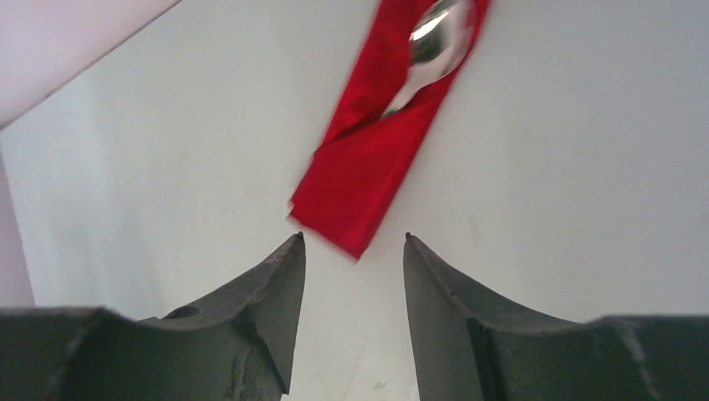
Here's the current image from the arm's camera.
**How far to the left or right of where the gripper is pointing is the shiny metal spoon, in cm?**
To be in line with the shiny metal spoon, the fingertips should slide 6.3 cm to the right.

**whats the distance to the red napkin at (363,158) from the gripper fingers
In cm, please.**
The red napkin is located 15.9 cm from the end effector's fingertips.

**would 30 cm of forward travel leave the gripper short of the shiny metal spoon**
No

